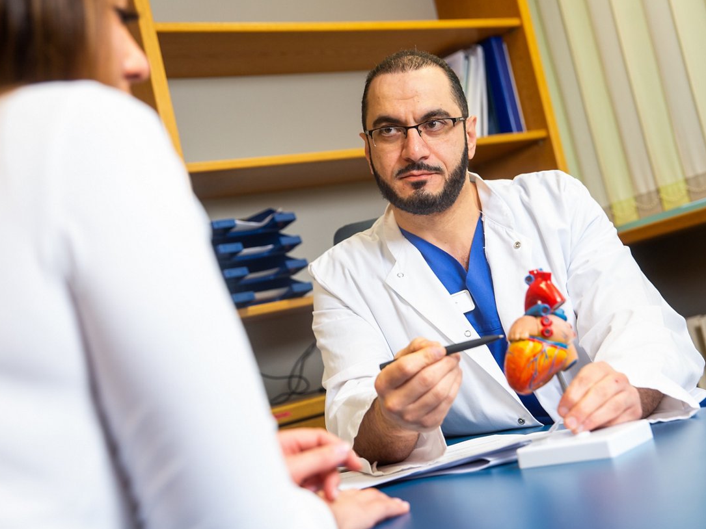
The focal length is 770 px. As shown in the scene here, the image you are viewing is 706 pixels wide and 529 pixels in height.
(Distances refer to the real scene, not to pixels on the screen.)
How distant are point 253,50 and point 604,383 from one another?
1.85m

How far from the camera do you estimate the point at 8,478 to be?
0.43 m

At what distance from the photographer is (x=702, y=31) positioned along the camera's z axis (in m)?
2.60

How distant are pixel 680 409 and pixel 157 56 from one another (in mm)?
1779

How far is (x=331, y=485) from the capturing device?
0.73 m

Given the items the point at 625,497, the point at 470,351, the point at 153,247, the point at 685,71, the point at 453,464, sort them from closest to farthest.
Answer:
the point at 153,247, the point at 625,497, the point at 453,464, the point at 470,351, the point at 685,71

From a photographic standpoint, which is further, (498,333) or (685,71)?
(685,71)

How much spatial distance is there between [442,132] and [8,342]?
1580 mm

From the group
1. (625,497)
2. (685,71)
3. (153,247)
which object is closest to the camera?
(153,247)

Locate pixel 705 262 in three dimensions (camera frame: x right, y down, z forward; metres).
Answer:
(1.24, -0.01, 2.69)

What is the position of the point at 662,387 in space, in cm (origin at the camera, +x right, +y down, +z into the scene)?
(47, 19, 118)

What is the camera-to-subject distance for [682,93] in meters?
2.67

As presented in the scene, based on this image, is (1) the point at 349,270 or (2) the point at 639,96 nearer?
(1) the point at 349,270

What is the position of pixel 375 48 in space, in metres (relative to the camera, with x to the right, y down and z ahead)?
(0.08, -0.79, 2.82)

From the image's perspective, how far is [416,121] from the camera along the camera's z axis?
1872 millimetres

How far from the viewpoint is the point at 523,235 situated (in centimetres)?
178

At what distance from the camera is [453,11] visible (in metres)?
3.18

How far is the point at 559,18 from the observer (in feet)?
9.98

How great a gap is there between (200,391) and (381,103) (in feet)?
5.06

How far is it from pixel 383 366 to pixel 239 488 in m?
0.74

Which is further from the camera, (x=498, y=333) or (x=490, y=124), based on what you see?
(x=490, y=124)

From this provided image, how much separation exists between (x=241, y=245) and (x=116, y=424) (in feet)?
6.19

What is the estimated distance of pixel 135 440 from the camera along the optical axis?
44 cm
